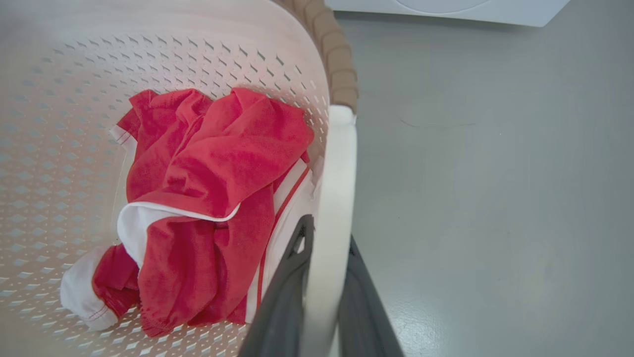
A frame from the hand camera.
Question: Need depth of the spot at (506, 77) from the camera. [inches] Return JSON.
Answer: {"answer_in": 8.2}

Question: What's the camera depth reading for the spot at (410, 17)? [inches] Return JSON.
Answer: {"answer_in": 9.0}

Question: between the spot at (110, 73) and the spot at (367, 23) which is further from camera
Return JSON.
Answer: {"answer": "spot at (367, 23)"}

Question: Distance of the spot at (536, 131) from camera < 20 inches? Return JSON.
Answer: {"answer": true}

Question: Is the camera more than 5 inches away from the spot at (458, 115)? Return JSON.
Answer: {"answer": true}

